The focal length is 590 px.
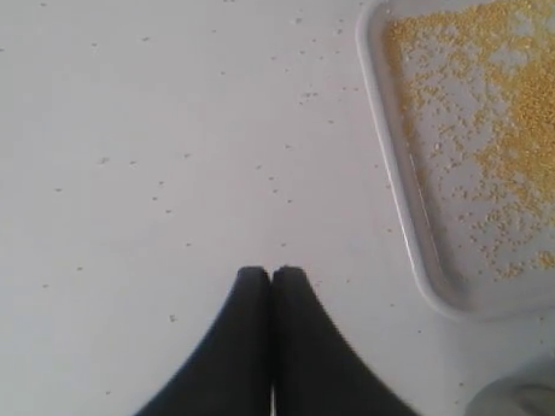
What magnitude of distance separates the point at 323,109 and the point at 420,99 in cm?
5.7

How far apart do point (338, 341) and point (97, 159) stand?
0.877ft

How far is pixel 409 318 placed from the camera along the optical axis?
341 mm

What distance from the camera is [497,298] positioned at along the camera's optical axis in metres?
0.342

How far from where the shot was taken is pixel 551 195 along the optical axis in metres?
0.347

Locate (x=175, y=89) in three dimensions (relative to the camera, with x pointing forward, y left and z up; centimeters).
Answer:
(33.7, 5.9, 6.8)

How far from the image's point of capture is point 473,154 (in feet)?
1.141

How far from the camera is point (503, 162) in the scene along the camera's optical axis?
1.141 ft

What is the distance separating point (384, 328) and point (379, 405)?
27.2 centimetres

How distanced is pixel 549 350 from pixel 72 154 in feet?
0.934

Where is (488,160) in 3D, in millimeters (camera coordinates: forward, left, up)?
(348, -122, 28)

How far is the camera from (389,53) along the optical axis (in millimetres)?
348

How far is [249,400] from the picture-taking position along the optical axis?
0.075m

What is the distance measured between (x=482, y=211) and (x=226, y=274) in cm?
15.0

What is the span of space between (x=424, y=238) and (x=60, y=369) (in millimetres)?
208

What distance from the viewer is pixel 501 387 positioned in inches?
12.82

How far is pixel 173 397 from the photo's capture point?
0.248ft

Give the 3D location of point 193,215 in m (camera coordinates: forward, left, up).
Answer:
(0.333, 0.047, -0.004)
